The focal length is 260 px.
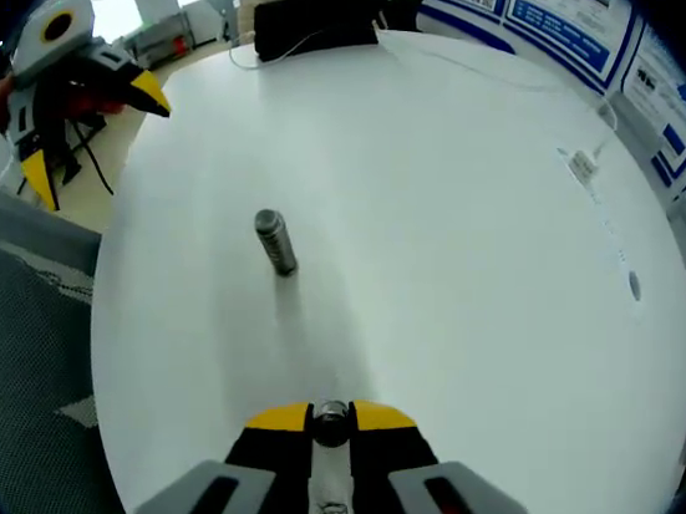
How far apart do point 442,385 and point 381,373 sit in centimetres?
4.0

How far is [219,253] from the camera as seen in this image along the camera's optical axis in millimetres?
178

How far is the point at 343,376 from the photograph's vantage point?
0.467ft

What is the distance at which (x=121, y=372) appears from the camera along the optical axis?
0.434ft

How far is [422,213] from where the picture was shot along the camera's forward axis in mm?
195

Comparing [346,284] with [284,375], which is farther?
[346,284]

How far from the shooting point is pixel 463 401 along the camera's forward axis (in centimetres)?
13.4

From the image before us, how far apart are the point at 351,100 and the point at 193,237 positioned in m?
0.229

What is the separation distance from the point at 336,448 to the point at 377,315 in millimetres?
87

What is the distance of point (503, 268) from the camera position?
17.6 centimetres

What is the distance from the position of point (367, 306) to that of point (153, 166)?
0.277 metres

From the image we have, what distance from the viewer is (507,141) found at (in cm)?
25.1

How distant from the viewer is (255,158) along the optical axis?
0.730 ft

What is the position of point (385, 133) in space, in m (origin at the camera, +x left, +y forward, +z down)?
(-0.043, 0.239, -0.123)

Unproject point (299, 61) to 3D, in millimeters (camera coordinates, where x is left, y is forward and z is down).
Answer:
(66, 337, -323)

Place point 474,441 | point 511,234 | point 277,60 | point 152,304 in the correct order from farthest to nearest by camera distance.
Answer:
point 277,60 > point 511,234 > point 152,304 > point 474,441

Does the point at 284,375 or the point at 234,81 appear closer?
the point at 284,375
